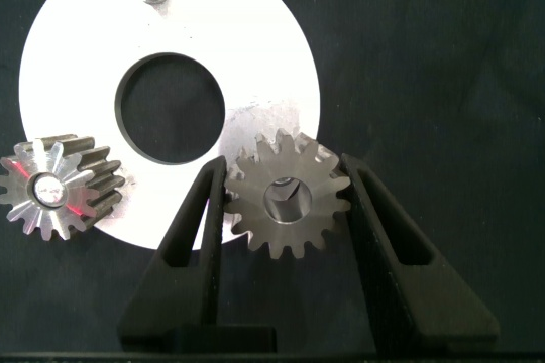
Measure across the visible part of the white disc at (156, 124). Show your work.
Physical size ≈ 13.4 cm
Edge pixels: (23, 124), (318, 124)
Apparent size = 318 - 23 = 295 px
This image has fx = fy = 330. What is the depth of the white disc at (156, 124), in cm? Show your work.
Distance from the camera = focal length × physical size / apparent size = 330 × 13.4 / 295 = 15.0 cm
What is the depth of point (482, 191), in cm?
16.2
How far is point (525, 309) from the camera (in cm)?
17.7
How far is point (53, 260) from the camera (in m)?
0.17
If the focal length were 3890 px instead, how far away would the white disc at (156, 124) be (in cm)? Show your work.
Distance from the camera = focal length × physical size / apparent size = 3890 × 13.4 / 295 = 176.7 cm
